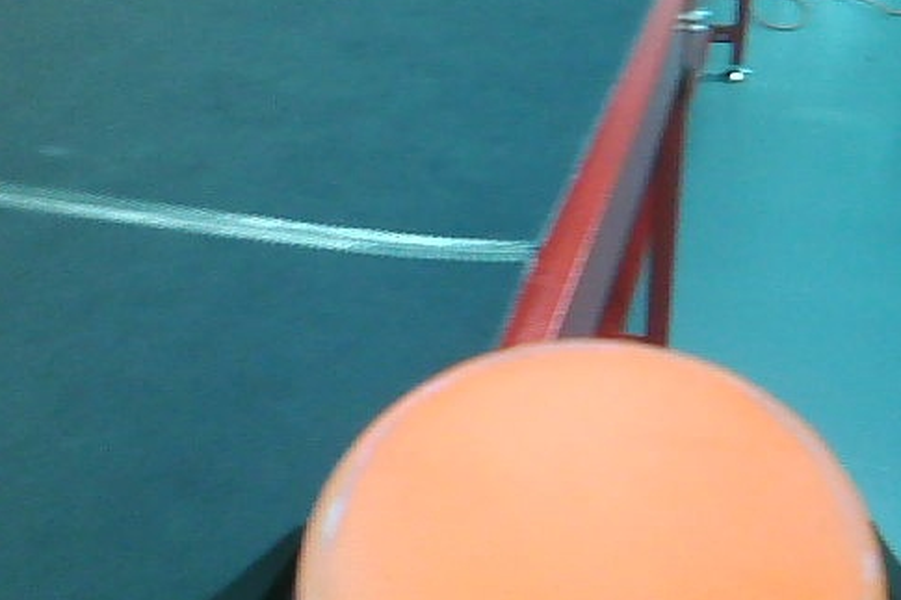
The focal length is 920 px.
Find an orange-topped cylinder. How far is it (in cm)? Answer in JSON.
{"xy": [589, 558], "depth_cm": 8.4}
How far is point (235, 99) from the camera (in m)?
0.896
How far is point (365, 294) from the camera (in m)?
0.650
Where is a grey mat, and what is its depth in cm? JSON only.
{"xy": [275, 84], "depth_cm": 91.8}
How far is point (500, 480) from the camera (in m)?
0.091
